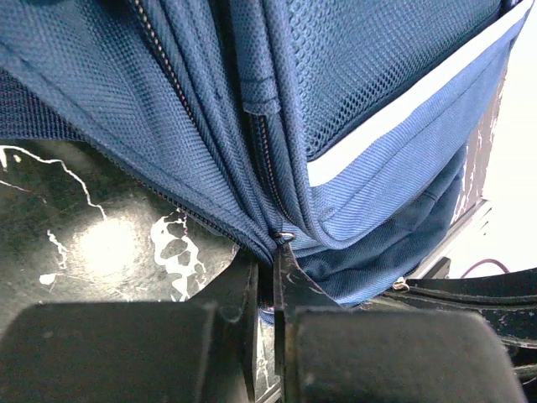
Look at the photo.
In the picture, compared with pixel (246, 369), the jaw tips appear higher.
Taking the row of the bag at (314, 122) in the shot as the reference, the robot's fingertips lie below it.
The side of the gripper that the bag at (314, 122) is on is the right.
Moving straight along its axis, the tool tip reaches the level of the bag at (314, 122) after 1.0 centimetres.
